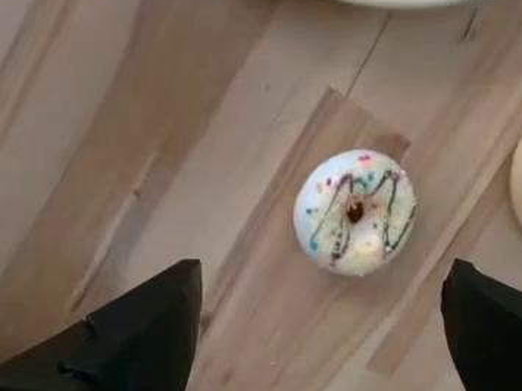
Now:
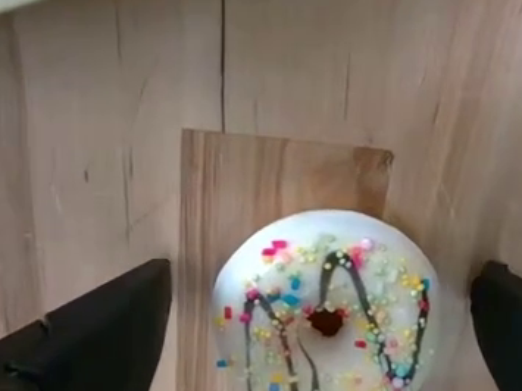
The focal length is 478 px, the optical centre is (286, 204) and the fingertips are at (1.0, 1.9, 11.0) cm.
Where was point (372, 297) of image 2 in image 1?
[396, 198]
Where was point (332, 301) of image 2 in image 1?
[378, 195]
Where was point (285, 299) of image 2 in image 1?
[363, 183]
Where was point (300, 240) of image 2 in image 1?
[376, 158]
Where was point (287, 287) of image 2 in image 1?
[366, 177]
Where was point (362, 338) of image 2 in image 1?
[377, 222]
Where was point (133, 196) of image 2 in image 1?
[285, 108]
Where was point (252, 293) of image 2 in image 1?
[348, 174]
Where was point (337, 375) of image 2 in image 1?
[357, 239]
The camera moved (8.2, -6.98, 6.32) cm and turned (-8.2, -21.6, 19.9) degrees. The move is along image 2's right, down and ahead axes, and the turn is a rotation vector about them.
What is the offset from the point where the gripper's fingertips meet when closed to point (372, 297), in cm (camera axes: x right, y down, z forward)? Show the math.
Same point in image 1: (396, 198)
Lens distortion: small
Corrected for the turn = (396, 198) rotated by (8.2, 21.6, -19.9) degrees = (591, 42)
Parallax in y = 42 - 297 = -255 px
Pixels from centre = 42 - 204 = -162 px
Depth = (focal length * move down - pixels from centre * move ahead) / parallax = (478 * (-6.98) - (-162) * 6.32) / (-255) = (-3336.44 - (-1023.84)) / (-255) = -2312.6 / (-255) = 9.1 cm
Right of the camera = (x - centre x) * depth / focal length = (372 - 286) * 9.1 / 478 = 1.6 cm
Down from the camera = (y - centre y) * depth / focal length = (297 - 204) * 9.1 / 478 = 1.8 cm
Offset = (right, down, depth) - fingertips = (1.6, 1.8, 9.1) - (1.0, 1.9, 11.0) = (0.6, -0.1, -1.9) cm
Between the fingers? yes
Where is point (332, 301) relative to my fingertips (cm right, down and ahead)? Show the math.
Same point in image 1: (378, 195)
Lens distortion: small
Corrected for the turn = (378, 195) rotated by (8.2, 21.6, -19.9) degrees = (567, 48)
Parallax in y = 48 - 301 = -253 px
Pixels from centre = 48 - 204 = -156 px
Depth = (focal length * move down - pixels from centre * move ahead) / parallax = (478 * (-6.98) - (-156) * 6.32) / (-253) = (-3336.44 - (-985.92)) / (-253) = -2350.52 / (-253) = 9.3 cm
Right of the camera = (x - centre x) * depth / focal length = (332 - 286) * 9.3 / 478 = 0.9 cm
Down from the camera = (y - centre y) * depth / focal length = (301 - 204) * 9.3 / 478 = 1.9 cm
Offset = (right, down, depth) - fingertips = (0.9, 1.9, 9.3) - (1.0, 1.9, 11.0) = (-0.1, 0.0, -1.7) cm
Between the fingers? yes
